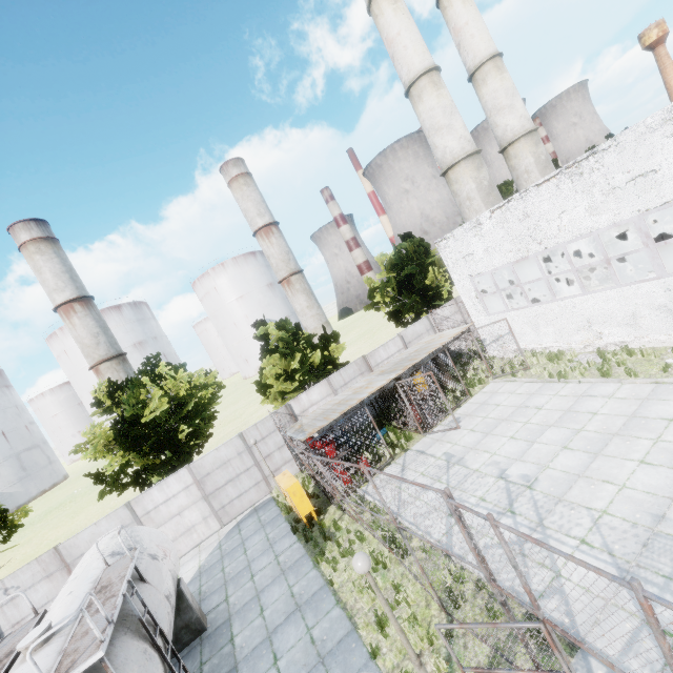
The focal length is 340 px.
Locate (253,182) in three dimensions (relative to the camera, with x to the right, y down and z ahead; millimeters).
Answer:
(-16497, -30788, 67250)

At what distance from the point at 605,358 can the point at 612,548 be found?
9.36 m

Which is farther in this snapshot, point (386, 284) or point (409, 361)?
point (386, 284)

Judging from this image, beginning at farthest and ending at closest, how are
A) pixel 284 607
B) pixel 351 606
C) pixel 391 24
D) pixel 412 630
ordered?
pixel 391 24 → pixel 284 607 → pixel 351 606 → pixel 412 630

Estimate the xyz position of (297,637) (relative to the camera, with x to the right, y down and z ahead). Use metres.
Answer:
(-1.05, 8.06, 9.00)

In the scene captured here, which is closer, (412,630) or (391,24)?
(412,630)

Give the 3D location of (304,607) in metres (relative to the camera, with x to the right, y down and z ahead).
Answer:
(-0.94, 7.92, 9.84)

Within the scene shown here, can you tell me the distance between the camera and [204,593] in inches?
506

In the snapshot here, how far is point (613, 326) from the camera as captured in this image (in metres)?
14.2

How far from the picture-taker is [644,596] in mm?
2855

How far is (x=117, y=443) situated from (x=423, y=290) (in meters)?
22.0

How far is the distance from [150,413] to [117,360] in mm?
44590

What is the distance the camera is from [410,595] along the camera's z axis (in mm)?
8203

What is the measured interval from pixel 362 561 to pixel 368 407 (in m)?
15.8

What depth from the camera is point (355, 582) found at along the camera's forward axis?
9.27 metres

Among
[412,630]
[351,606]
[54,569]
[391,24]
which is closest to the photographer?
[412,630]

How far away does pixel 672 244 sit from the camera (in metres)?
15.5

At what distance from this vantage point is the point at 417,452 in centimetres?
1474

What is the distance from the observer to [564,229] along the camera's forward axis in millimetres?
14062

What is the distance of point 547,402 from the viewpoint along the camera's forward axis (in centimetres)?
1347

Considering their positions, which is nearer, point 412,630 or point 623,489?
point 412,630

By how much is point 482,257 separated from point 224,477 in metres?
17.9

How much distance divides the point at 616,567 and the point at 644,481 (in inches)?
103
